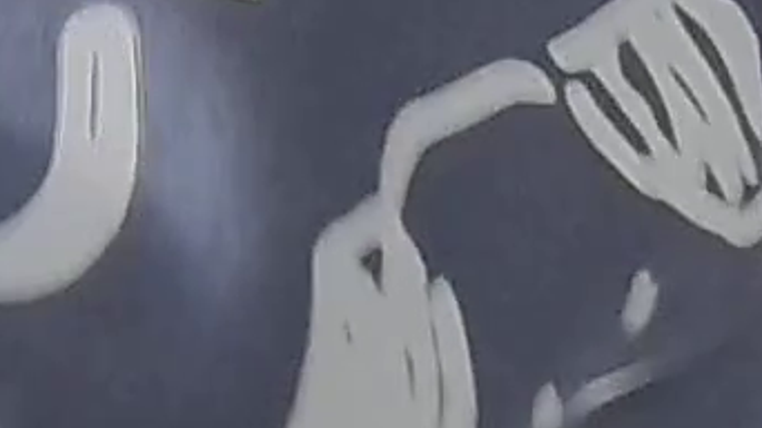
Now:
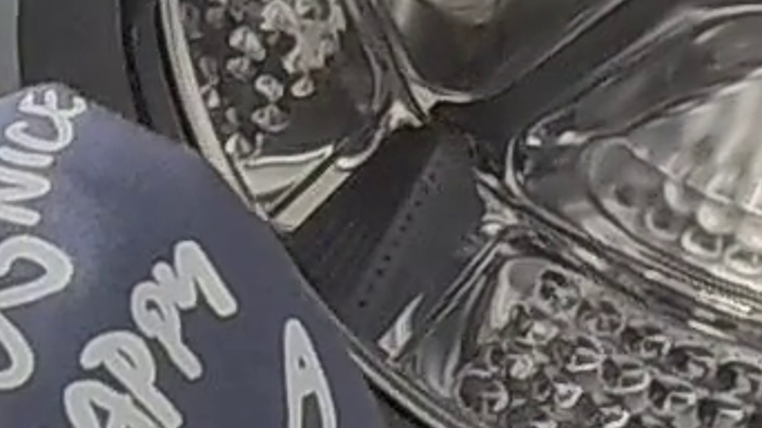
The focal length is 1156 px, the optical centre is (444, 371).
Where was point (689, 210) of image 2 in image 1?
out of view
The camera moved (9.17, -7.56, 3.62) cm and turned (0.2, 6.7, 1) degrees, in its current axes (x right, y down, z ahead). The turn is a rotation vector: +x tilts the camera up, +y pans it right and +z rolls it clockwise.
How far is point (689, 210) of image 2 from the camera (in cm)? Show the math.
Match in image 1: out of view, so can't triangulate
Depth ≈ 58.5 cm
